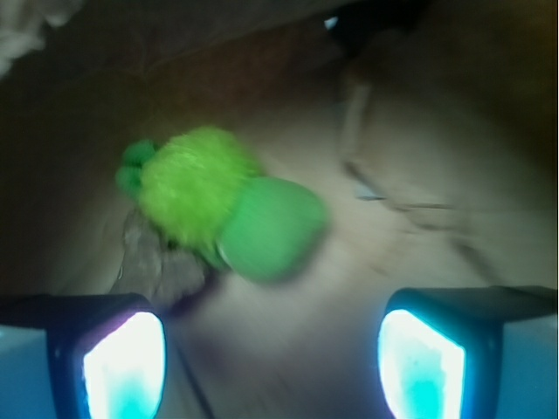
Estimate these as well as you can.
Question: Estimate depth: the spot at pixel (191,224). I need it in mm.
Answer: About 89 millimeters from the camera.

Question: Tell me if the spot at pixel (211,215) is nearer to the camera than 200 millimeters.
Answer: yes

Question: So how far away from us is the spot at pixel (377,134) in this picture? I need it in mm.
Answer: Depth: 121 millimeters.

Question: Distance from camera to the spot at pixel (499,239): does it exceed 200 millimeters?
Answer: no

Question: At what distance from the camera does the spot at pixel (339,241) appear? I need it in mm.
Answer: 112 millimeters.

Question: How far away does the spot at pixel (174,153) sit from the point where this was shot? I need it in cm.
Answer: Close to 9.0 centimeters.

